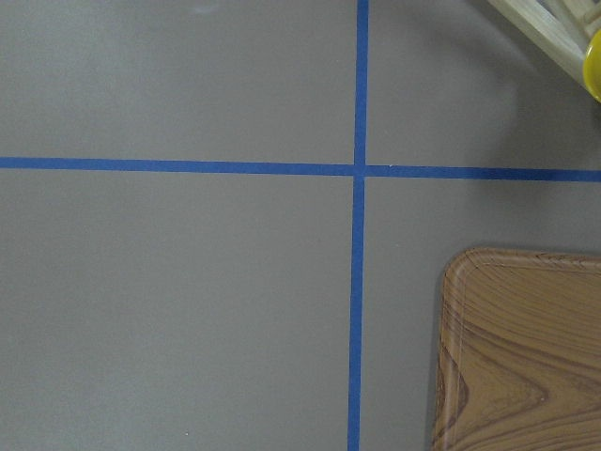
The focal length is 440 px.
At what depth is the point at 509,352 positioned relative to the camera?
1.152 ft

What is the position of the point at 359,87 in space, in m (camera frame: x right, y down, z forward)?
(0.051, -0.122, 0.380)

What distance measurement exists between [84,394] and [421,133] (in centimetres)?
37.1

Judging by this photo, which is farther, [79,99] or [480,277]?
[79,99]

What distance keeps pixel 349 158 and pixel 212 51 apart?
0.155 m

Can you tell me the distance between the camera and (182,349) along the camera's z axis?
0.379 metres

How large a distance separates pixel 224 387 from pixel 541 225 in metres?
0.304

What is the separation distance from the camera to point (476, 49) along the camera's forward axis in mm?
377

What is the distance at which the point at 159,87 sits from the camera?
0.388 metres

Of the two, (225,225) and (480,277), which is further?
(225,225)

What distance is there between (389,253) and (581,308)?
6.24 inches

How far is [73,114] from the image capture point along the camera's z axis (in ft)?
1.281

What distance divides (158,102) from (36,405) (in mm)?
289

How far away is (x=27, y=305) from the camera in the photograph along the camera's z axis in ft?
1.268

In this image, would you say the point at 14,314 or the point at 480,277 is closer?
the point at 480,277

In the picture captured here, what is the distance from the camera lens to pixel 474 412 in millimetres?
351

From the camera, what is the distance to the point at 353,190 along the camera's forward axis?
0.378 m

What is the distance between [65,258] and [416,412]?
33.3cm

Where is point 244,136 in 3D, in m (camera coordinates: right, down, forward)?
(-0.049, -0.080, 0.383)

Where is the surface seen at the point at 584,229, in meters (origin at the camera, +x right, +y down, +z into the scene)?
(0.240, 0.002, 0.367)

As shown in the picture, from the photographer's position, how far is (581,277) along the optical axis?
13.83 inches
